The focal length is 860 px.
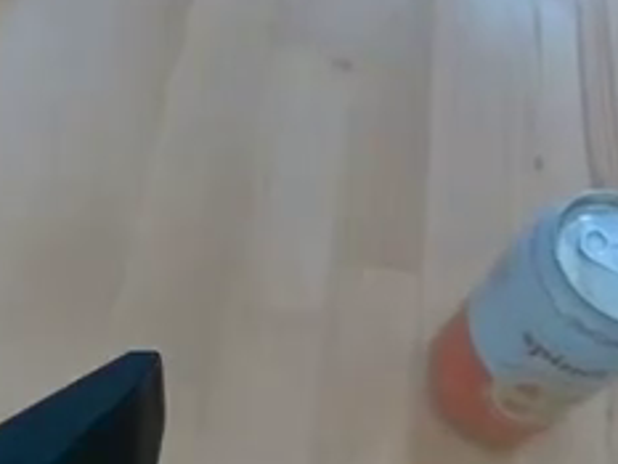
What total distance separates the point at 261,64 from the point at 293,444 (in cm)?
21.0

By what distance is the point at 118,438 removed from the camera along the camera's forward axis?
3.56 inches

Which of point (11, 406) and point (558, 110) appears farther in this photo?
point (558, 110)

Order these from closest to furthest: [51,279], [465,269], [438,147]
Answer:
1. [51,279]
2. [465,269]
3. [438,147]

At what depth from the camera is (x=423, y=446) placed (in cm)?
37.9

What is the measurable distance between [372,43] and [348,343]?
19.0 centimetres

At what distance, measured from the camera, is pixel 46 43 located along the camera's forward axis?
45.0 cm

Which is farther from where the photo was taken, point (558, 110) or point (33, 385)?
point (558, 110)

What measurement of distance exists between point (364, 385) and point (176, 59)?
202 mm

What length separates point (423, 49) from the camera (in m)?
0.504

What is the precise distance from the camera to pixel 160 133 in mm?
435

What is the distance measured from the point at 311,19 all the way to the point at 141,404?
424mm

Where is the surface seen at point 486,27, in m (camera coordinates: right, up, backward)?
(0.109, 0.125, -0.525)

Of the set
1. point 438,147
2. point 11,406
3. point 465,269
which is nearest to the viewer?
point 11,406

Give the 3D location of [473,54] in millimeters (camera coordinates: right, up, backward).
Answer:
(98, 106, -510)

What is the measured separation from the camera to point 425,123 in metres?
0.474

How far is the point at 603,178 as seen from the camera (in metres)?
0.482

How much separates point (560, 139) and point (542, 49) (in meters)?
0.069

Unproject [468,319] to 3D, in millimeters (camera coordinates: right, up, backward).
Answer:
(66, -36, -351)

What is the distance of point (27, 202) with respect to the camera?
40.1 centimetres

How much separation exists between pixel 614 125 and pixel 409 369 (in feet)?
0.700

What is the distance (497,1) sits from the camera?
0.538 metres

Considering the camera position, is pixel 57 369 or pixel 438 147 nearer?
pixel 57 369
